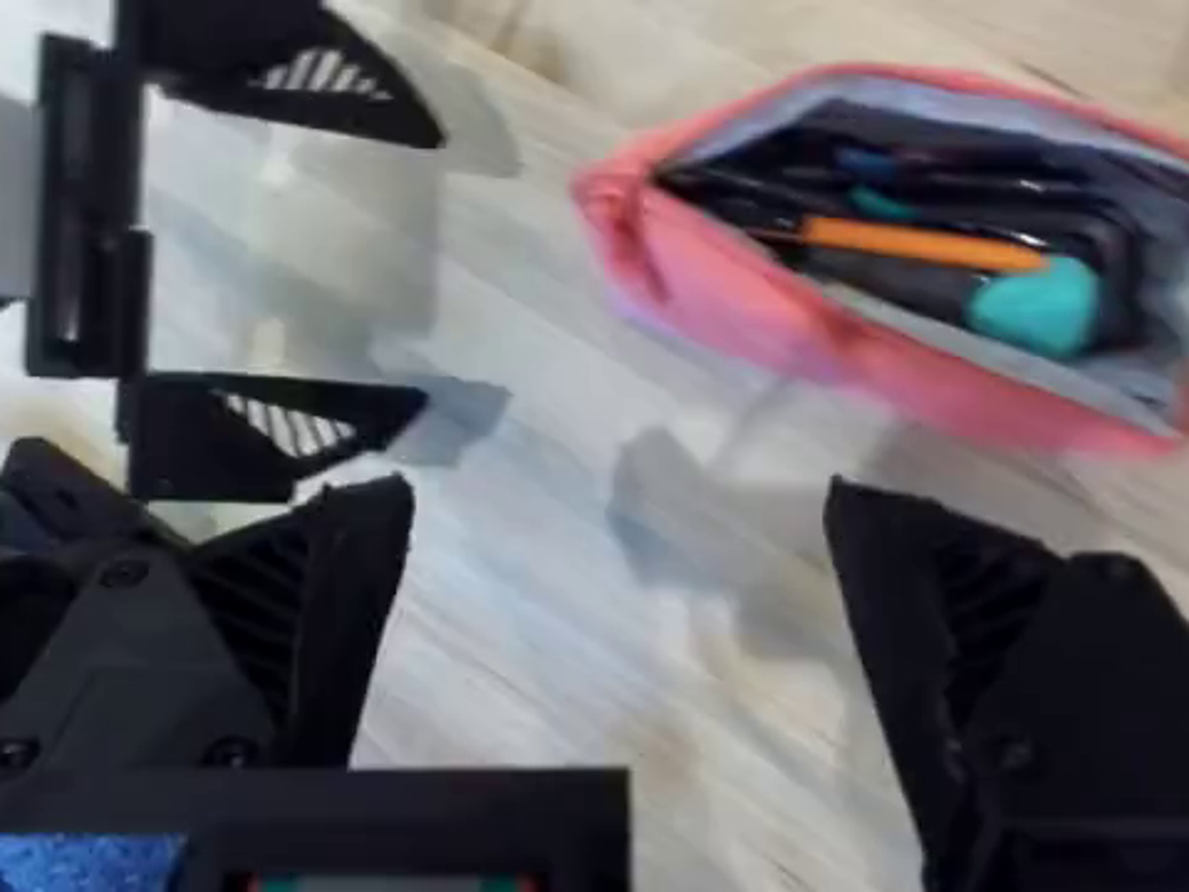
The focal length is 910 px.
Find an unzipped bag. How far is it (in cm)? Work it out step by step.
Pixel: (853, 348)
Edge pixels: (864, 392), (952, 69)
Apparent size = √((952 - 864)² + (392 - 69)²) = 335 px
Actual size ≈ 10.6 cm
Depth = focal length · actual size / apparent size = 910 · 10.6 / 335 = 28.8 cm
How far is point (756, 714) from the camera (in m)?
0.398
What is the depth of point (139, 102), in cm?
27.6
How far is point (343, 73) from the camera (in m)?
0.315
